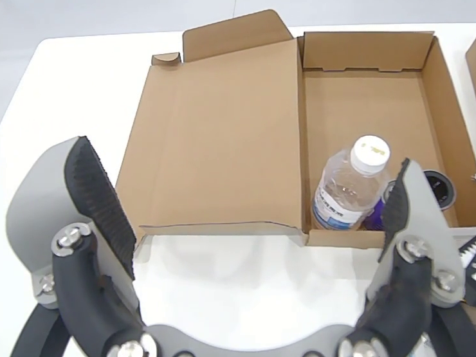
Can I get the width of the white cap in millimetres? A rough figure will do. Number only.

30

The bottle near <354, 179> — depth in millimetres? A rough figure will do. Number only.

285

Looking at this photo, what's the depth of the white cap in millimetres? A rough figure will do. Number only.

261

